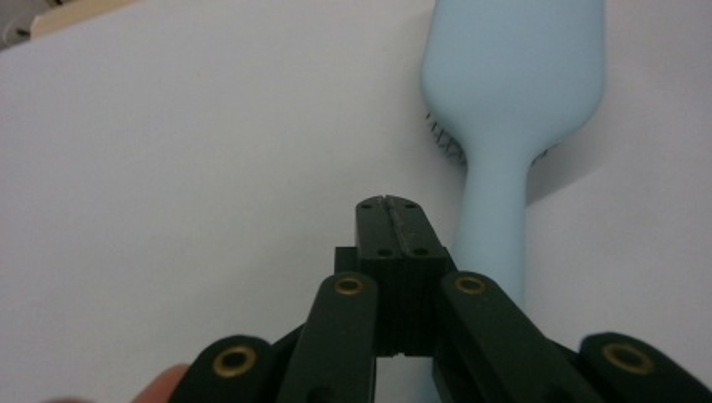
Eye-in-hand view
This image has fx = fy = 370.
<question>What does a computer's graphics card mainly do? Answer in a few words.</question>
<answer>Renders images for the display</answer>
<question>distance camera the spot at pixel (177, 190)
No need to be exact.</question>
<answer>It's 20 cm away.</answer>
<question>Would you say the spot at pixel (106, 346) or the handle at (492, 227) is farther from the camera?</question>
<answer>The spot at pixel (106, 346), by depth.</answer>
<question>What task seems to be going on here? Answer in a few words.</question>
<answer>Probably picking up or placing a hairbrush</answer>
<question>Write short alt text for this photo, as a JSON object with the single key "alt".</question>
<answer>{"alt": "A black gripper in front of a light blue hairbrush lying on a white surface"}</answer>
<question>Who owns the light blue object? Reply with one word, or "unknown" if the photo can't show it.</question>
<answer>Unknown</answer>
